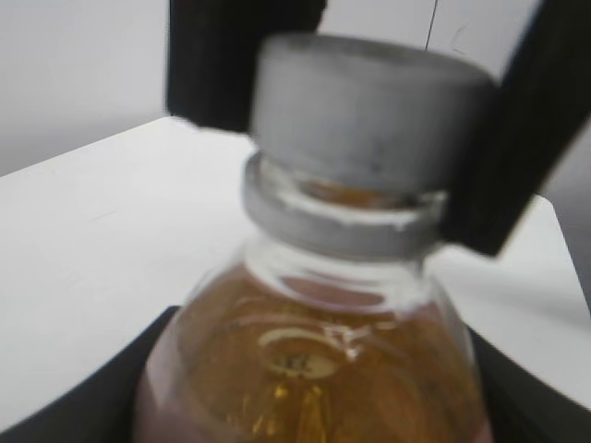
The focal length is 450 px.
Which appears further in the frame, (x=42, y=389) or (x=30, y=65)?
(x=30, y=65)

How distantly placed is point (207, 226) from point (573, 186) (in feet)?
1.500

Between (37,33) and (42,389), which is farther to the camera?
(37,33)

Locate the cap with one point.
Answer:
[369,111]

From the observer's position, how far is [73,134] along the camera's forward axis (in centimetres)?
58.4

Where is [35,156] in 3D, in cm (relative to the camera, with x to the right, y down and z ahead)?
(-30.9, -5.9, 54.5)

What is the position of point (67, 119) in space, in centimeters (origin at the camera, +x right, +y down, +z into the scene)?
(-28.2, -10.8, 56.8)

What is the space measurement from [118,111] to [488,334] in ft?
1.774

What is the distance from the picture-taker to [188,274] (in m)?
0.346

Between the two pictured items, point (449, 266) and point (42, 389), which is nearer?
point (42, 389)

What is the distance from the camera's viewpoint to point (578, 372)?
11.95 inches

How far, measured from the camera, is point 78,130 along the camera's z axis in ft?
1.934

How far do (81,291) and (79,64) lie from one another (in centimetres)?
35.4

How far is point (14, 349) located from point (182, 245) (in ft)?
0.477

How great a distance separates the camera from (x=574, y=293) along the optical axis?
1.272 ft

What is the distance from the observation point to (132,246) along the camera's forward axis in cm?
37.1

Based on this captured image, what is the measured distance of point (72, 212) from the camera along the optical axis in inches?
15.98

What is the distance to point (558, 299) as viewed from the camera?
14.82 inches
